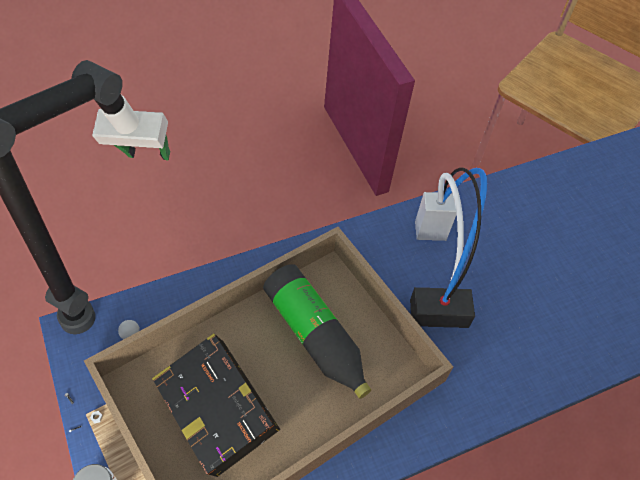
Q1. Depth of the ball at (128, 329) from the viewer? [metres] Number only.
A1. 1.38

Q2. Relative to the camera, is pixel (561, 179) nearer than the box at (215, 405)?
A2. No.

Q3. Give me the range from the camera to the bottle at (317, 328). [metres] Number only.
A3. 1.35

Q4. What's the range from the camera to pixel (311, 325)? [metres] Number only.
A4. 1.36

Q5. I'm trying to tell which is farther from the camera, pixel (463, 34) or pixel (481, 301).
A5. pixel (463, 34)

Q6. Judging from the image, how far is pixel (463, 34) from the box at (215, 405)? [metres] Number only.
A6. 2.40

